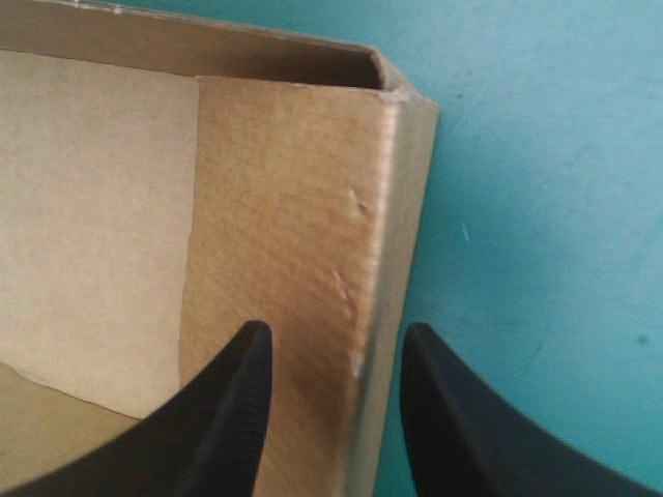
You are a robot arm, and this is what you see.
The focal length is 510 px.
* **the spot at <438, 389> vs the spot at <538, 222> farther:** The spot at <538, 222>
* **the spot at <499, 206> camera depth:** 21.1 centimeters
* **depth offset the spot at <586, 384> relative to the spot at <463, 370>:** 11.2 centimeters
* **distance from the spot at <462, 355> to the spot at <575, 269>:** 5.8 centimeters
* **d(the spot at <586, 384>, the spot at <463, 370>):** 14.2 centimeters
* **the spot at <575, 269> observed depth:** 20.5 centimeters
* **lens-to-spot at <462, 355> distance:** 22.2 centimeters
